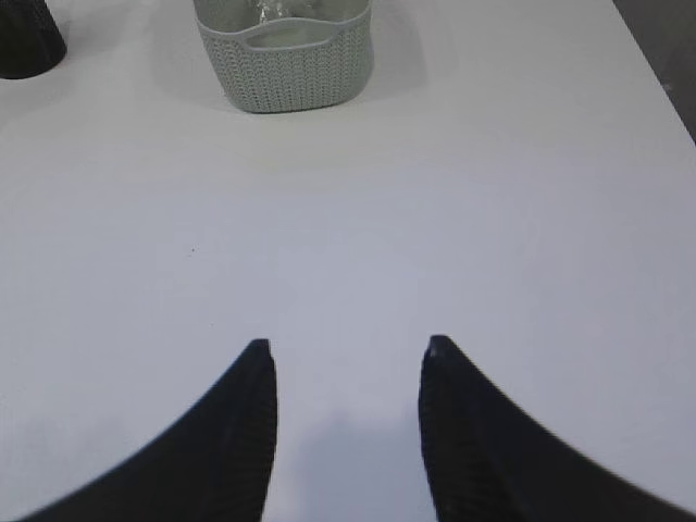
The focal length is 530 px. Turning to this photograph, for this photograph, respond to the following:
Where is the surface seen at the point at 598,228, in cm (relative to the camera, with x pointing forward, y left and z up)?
(41.6, -19.2, 0.9)

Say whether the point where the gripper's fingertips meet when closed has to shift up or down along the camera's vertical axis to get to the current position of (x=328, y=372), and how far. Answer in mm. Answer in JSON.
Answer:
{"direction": "down", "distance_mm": 61}

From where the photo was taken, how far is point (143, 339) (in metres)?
0.366

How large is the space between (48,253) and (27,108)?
0.624 ft

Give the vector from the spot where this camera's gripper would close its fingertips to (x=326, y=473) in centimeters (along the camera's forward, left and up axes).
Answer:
(19.1, 1.3, -11.0)

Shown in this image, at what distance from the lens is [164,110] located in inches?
20.11

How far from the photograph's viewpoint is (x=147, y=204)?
439 mm

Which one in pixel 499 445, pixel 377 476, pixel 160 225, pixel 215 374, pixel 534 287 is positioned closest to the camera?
pixel 499 445

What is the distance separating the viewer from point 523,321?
369 millimetres

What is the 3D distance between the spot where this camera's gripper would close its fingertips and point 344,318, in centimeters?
25.4

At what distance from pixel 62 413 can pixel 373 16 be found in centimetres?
49.2

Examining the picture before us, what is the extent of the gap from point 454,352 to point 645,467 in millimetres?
276

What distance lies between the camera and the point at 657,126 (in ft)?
1.585

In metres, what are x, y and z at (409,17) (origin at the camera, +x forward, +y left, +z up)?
(0.598, -0.066, 0.249)

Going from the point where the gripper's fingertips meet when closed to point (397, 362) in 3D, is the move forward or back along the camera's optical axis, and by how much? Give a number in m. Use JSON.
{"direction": "forward", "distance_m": 0.232}

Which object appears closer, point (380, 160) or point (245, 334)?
point (245, 334)

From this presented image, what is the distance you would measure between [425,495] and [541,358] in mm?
117

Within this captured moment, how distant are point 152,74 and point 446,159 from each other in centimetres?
31.1

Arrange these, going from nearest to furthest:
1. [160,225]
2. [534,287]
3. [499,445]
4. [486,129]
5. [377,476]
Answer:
[499,445] < [377,476] < [534,287] < [160,225] < [486,129]

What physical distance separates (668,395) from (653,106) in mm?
287

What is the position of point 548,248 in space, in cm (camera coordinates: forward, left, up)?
(40.5, -15.0, -0.6)

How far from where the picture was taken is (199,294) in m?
0.387

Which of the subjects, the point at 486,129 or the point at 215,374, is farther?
the point at 486,129

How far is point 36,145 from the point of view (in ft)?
1.587

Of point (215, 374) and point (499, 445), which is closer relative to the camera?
point (499, 445)

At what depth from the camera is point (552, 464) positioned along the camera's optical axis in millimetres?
71

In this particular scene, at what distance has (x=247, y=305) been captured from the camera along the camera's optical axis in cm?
38.1
